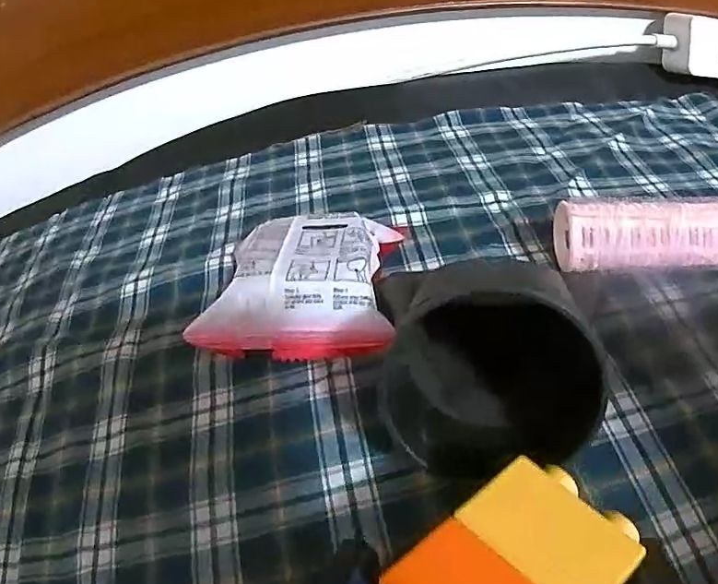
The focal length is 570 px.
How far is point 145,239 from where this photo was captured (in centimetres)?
25.9

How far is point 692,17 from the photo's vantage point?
293mm

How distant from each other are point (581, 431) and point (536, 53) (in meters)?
0.268

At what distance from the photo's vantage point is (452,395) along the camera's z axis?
0.471 feet

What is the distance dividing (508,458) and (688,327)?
0.271 feet

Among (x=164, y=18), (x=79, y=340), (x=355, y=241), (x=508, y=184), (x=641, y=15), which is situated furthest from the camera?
(x=641, y=15)

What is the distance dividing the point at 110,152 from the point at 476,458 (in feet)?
1.016

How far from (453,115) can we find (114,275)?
0.192 meters

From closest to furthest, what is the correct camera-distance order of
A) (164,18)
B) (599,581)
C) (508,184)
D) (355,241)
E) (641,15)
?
(599,581) → (355,241) → (508,184) → (164,18) → (641,15)

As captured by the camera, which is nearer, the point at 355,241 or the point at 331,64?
the point at 355,241

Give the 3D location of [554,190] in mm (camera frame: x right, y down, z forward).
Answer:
(82, -46, 234)

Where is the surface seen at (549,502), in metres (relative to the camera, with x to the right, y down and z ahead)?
(0.037, 0.041, 0.102)

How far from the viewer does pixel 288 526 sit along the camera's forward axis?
5.26 inches

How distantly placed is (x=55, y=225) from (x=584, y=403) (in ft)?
0.975

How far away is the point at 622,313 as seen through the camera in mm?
172

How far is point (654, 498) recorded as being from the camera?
0.120 m

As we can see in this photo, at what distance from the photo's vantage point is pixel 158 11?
0.288 meters

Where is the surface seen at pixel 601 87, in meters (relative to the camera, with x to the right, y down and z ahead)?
(0.143, -0.136, 0.321)

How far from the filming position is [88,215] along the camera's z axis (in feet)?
0.962

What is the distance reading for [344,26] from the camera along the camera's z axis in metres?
0.316

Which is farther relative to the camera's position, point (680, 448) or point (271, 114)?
point (271, 114)

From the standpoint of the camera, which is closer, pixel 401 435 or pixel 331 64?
pixel 401 435

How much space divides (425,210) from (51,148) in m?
0.258
